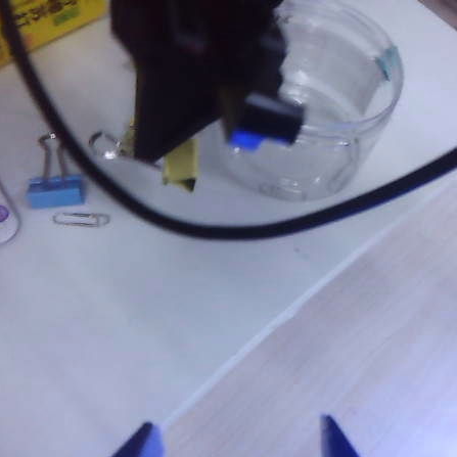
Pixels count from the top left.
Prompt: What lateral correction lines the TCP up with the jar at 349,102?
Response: Right: 5.2 cm.

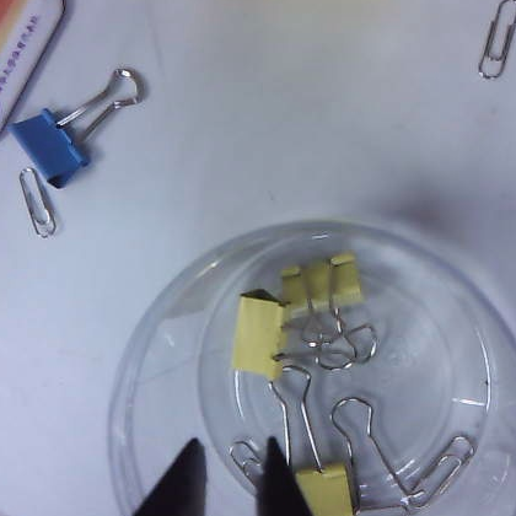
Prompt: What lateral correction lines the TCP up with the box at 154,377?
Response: Left: 4.1 cm.

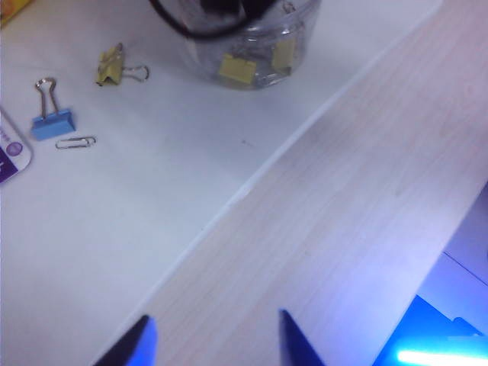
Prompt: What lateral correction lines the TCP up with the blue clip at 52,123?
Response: Left: 13.0 cm.

